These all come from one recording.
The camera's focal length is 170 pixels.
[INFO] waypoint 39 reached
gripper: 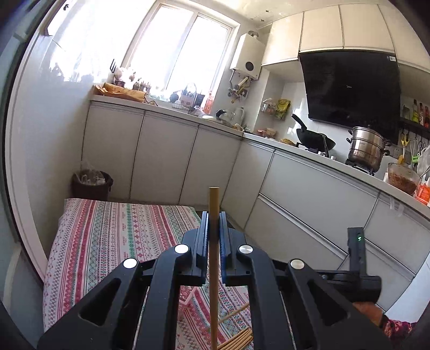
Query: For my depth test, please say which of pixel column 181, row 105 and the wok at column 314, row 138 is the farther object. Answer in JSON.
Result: {"value": "pixel column 181, row 105"}
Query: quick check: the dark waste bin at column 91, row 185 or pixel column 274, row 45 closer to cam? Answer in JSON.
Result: {"value": "dark waste bin at column 91, row 185"}
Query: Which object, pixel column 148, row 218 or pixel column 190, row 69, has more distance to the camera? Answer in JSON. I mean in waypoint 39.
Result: {"value": "pixel column 190, row 69"}
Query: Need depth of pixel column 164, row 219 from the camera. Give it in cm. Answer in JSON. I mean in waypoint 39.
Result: {"value_cm": 65.5}
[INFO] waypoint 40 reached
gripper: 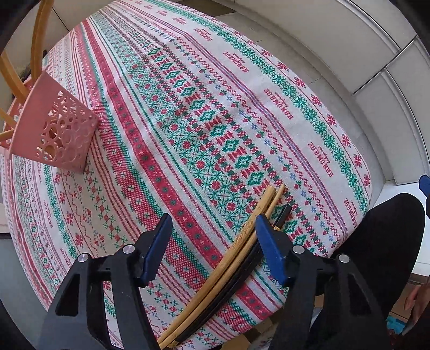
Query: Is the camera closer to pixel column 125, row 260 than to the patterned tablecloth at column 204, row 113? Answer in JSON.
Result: {"value": true}
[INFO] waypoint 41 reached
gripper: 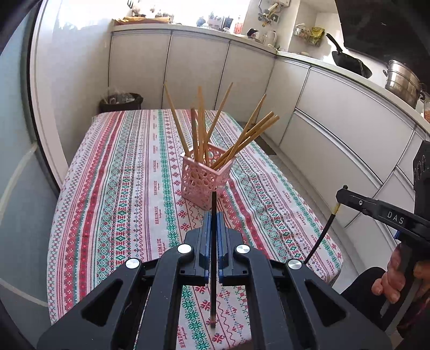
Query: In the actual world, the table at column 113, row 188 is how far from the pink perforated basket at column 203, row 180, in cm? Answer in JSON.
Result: {"value_cm": 20.7}
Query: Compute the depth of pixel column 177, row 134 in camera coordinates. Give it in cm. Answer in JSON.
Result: {"value_cm": 53.4}
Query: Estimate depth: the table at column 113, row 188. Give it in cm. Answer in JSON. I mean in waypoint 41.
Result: {"value_cm": 31.4}
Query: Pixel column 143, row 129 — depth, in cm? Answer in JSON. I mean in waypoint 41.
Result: {"value_cm": 51.6}
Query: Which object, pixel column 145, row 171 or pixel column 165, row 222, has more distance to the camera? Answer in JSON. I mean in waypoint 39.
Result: {"value": "pixel column 145, row 171"}
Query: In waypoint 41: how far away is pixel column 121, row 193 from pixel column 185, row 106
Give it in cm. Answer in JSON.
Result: {"value_cm": 100.1}
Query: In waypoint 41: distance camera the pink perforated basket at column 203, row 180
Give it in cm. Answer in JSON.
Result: {"value_cm": 28.5}
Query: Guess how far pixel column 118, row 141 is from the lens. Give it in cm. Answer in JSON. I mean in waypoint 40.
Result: {"value_cm": 14.3}
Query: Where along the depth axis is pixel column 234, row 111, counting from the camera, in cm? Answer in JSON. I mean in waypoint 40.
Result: {"value_cm": 14.7}
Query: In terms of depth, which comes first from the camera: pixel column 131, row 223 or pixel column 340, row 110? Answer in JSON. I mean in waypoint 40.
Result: {"value": "pixel column 131, row 223"}
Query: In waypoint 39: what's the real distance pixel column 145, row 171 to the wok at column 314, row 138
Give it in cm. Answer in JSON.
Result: {"value_cm": 120.7}
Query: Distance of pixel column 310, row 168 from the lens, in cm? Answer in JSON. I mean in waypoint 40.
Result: {"value_cm": 14.0}
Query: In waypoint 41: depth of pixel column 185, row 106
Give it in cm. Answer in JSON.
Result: {"value_cm": 114.4}
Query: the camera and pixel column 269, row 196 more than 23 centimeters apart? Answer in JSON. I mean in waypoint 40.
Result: {"value": false}
